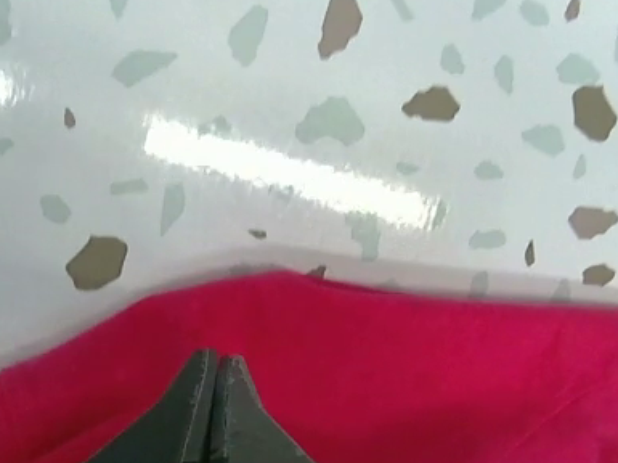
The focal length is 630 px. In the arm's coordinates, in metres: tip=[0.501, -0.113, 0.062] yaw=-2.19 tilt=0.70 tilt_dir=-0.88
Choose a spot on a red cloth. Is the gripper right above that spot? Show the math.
Red cloth: pixel (615, 415)
Spot straight below the gripper: (197, 325)
Error right in the picture: about 0.146 m
Error up in the picture: about -0.040 m
Picture right, in the arm's axes = (cos(yaw), sin(yaw)) = (cos(-2.19), sin(-2.19)) = (-0.580, -0.814)
Picture up, in the arm's axes = (-sin(yaw), cos(yaw)) = (0.814, -0.580)
Move = error right * picture right + error up * picture up = 0.146 * (-0.580, -0.814) + (-0.040) * (0.814, -0.580) = (-0.117, -0.096) m
New position = tip + move = (0.501, -0.113) + (-0.117, -0.096) = (0.384, -0.209) m
Length of the move = sqrt((-0.117)^2 + (-0.096)^2) = 0.151 m
Lined up (within 0.02 m)? 0.151 >= 0.02, so no
